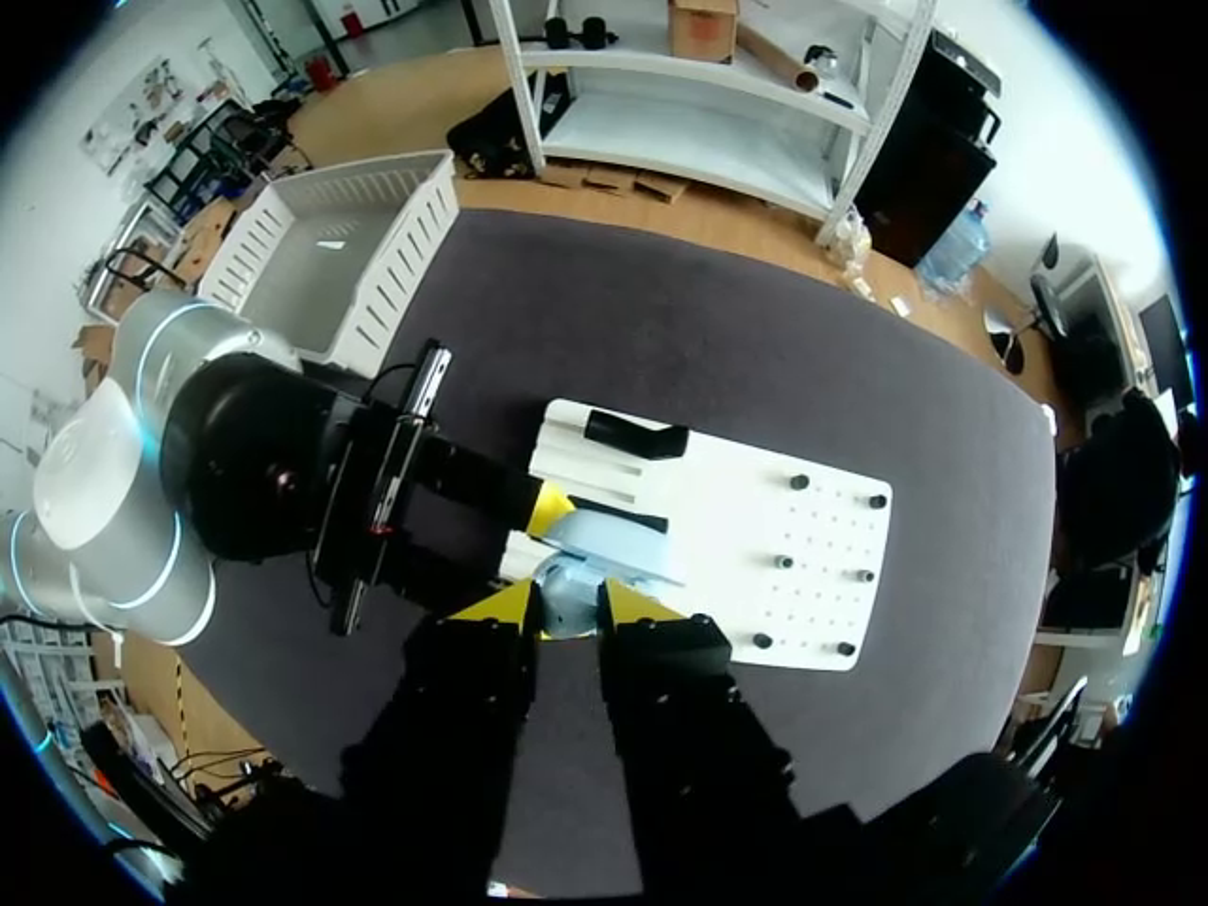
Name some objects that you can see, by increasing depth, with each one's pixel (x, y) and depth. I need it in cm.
white pegboard: [784, 553], 25.9 cm
white plastic basket: [331, 261], 37.9 cm
white metal shelf: [712, 146], 113.4 cm
cardboard box: [667, 187], 122.9 cm
cardboard box: [616, 180], 125.8 cm

